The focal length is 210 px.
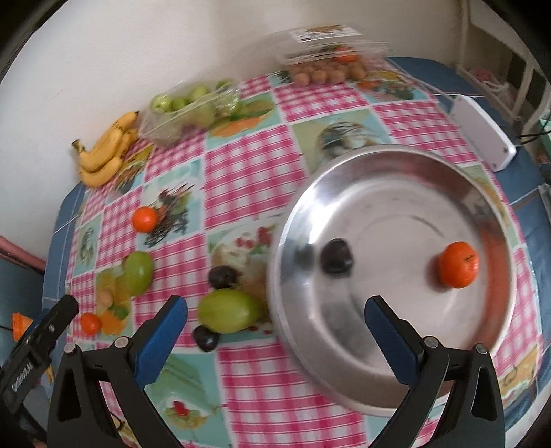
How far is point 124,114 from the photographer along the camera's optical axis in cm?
31.8

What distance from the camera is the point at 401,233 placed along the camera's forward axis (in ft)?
0.559

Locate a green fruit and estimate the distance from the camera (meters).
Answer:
[230,311], 0.155 meters

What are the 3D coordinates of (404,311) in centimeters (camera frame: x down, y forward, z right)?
(6.4, 14.7, 11.0)

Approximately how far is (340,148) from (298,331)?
0.197m

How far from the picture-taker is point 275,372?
15.6 cm

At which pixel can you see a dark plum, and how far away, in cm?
(337, 256), 15.9 cm

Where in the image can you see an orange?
(459, 265)

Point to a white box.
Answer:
(482, 131)

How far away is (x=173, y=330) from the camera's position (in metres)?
0.087

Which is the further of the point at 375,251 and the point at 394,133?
the point at 394,133

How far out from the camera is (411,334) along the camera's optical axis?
0.067 metres

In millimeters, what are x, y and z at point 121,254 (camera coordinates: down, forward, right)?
(27, 258, -232)

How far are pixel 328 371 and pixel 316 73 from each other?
391 mm

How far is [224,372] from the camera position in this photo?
0.166m

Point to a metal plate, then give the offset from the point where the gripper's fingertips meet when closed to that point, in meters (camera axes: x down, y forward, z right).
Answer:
[378, 155], offset (-0.114, 0.043, 0.098)

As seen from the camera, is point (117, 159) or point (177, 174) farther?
point (117, 159)

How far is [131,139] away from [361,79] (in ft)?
1.574

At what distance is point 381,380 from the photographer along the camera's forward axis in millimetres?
125

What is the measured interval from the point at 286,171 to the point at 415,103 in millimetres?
236

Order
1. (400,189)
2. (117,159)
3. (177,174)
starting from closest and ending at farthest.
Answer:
1. (400,189)
2. (177,174)
3. (117,159)

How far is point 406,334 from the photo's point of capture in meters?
0.068
